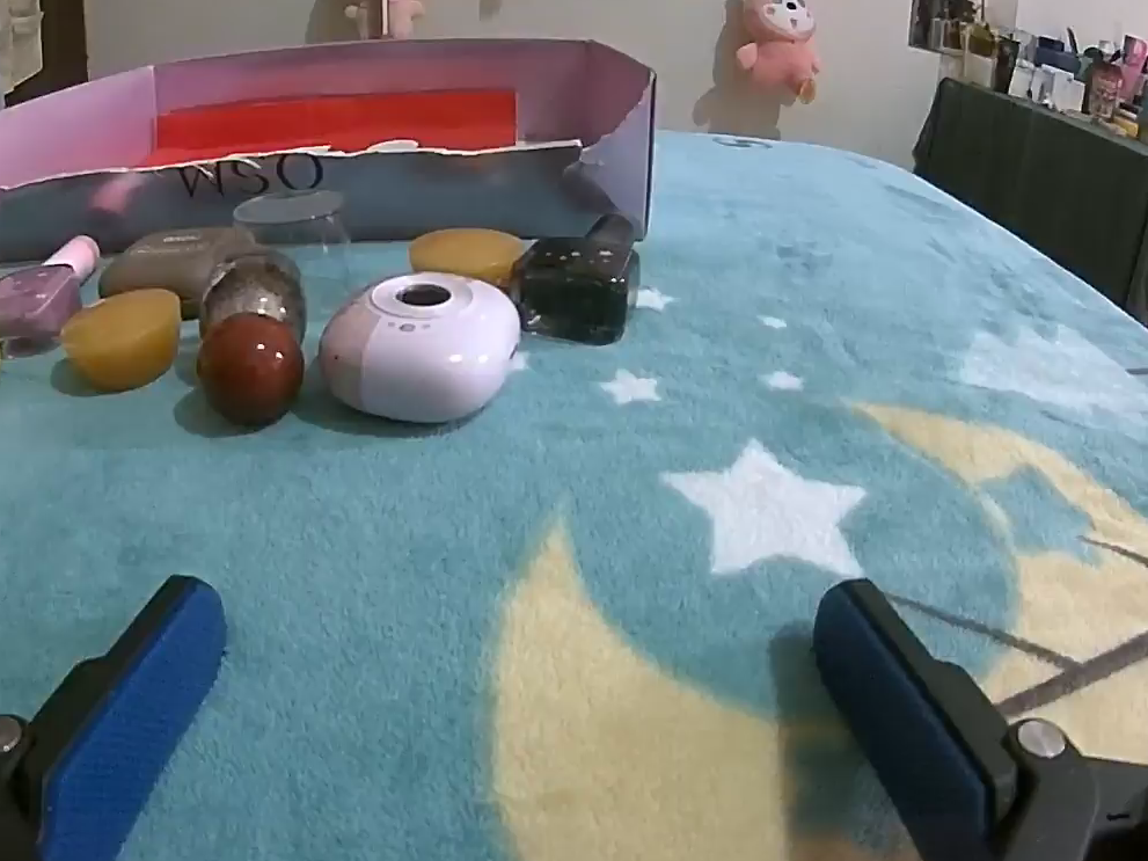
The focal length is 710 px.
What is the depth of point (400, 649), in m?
0.109
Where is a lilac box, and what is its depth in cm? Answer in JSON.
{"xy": [598, 153], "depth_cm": 25.4}
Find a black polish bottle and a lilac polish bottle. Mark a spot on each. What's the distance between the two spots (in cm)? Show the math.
Black polish bottle: at (572, 289), depth ≈ 19.8 cm
Lilac polish bottle: at (26, 309), depth ≈ 19.0 cm
Offset in the image plane ≈ 17.6 cm
Depth offset = 19.8 − 19.0 = 0.8 cm
Straight-line distance = √(offset in the image plane² + depth offset²) = √(17.6² + 0.8²) = 17.6 cm
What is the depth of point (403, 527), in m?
0.135
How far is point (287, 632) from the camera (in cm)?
11.1
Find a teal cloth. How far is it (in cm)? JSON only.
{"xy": [514, 796], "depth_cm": 8.6}
